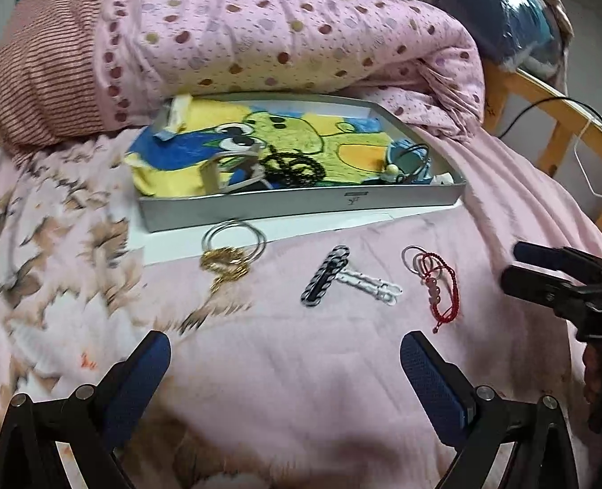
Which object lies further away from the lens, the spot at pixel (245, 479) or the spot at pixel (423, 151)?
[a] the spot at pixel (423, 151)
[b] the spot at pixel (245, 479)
[a]
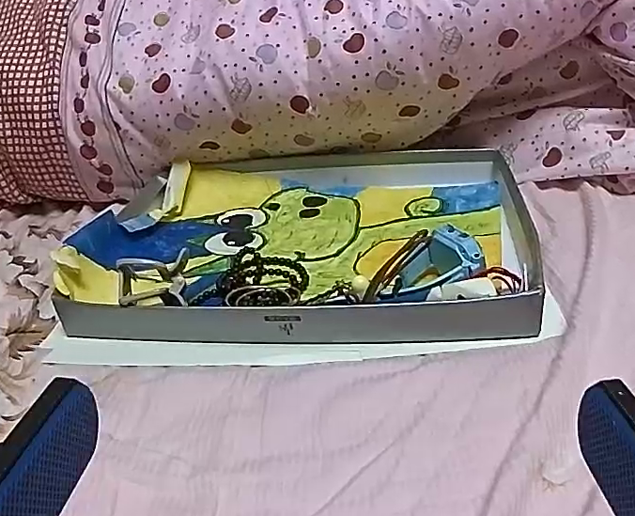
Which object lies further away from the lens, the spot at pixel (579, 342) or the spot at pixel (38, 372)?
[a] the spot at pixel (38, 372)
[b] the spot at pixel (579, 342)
[a]
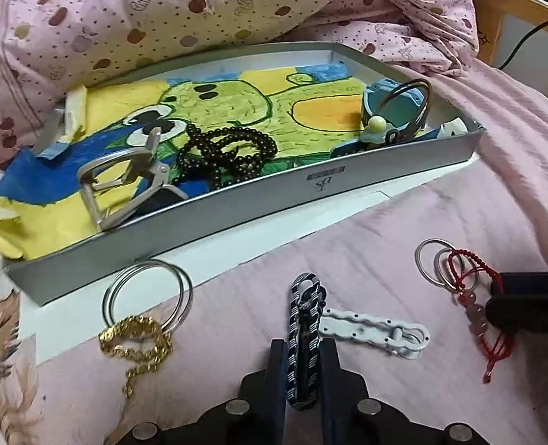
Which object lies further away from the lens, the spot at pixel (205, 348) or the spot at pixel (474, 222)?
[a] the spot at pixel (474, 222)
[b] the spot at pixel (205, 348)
[a]
